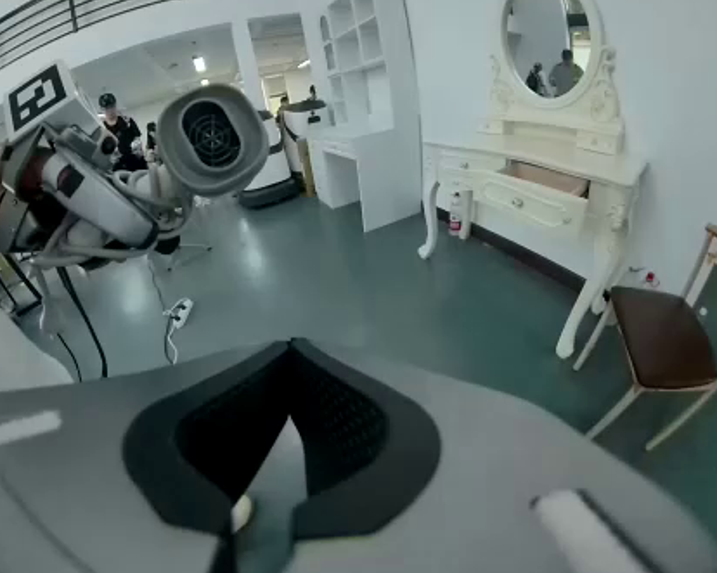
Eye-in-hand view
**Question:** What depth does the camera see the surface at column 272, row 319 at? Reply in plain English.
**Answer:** From where the picture was taken, the surface at column 272, row 319 is about 145.2 cm away.

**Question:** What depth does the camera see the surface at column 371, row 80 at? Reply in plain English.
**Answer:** From where the picture was taken, the surface at column 371, row 80 is about 199.1 cm away.

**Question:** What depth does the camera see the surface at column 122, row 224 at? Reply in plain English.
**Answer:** From where the picture was taken, the surface at column 122, row 224 is about 13.0 cm away.

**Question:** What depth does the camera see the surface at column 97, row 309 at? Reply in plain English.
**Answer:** From where the picture was taken, the surface at column 97, row 309 is about 146.9 cm away.

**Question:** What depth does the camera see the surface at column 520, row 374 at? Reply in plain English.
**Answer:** From where the picture was taken, the surface at column 520, row 374 is about 110.2 cm away.

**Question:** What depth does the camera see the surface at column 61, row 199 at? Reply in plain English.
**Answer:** From where the picture was taken, the surface at column 61, row 199 is about 10.5 cm away.

